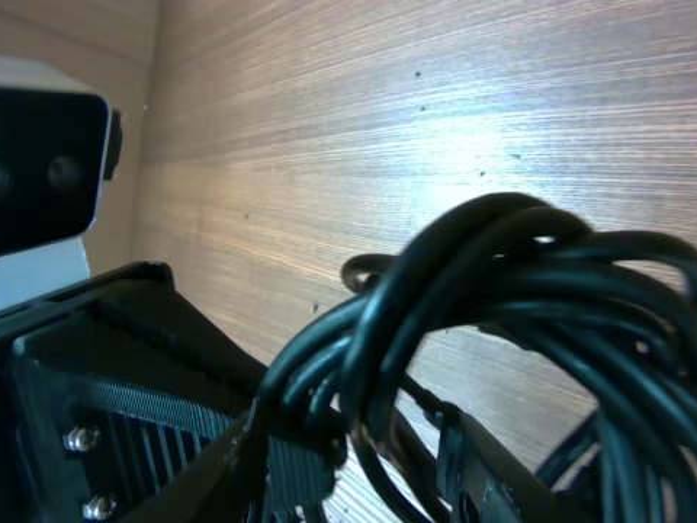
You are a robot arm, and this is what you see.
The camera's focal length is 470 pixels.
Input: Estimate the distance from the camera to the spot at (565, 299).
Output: 9 cm
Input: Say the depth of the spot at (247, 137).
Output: 56 cm
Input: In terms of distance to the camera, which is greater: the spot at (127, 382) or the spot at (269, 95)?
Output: the spot at (269, 95)
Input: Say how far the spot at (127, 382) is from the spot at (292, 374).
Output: 4 cm
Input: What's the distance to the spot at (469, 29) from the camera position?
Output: 34 cm
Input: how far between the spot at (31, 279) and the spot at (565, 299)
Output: 14 cm
